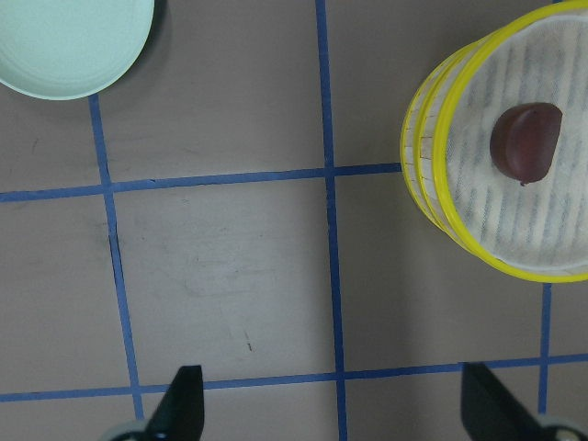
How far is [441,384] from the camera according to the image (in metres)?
0.50

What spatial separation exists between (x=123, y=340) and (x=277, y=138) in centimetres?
29.0

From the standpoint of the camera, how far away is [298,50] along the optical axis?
1.434ft

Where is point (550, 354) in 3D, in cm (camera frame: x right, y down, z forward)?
(29.7, 15.8, 49.7)

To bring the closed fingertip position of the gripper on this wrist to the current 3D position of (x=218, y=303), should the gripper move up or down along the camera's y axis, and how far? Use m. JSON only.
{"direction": "down", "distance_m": 0.037}

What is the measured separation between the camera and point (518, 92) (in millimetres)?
360

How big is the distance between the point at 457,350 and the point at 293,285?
0.21m

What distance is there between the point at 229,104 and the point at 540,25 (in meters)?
0.29

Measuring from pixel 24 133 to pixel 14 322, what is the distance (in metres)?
0.21

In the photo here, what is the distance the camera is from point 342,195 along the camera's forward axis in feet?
1.52

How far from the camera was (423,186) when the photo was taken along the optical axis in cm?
38.0

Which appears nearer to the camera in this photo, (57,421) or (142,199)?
(142,199)

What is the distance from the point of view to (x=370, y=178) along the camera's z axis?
1.510ft

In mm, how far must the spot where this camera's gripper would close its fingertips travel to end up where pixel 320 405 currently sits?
381

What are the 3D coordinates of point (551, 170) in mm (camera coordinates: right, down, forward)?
(223, -43, 372)

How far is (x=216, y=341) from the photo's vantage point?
49.0 cm

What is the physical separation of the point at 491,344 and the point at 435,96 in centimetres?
30.5

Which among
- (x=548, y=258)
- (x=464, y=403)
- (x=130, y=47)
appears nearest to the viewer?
(x=464, y=403)

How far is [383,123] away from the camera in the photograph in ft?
1.48

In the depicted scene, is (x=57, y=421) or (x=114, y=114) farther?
(x=57, y=421)

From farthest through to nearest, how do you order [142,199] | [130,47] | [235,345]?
[235,345]
[142,199]
[130,47]

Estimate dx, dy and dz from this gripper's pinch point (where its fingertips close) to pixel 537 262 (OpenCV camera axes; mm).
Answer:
(202, -20, 218)

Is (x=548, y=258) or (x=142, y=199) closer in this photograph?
(x=548, y=258)

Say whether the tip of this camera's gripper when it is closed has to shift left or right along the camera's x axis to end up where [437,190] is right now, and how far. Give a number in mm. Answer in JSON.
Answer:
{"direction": "right", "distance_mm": 101}

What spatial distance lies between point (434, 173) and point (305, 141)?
0.516 feet

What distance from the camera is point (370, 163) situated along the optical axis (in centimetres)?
45.8

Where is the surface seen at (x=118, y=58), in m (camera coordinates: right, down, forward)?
(-0.181, -0.163, 0.427)
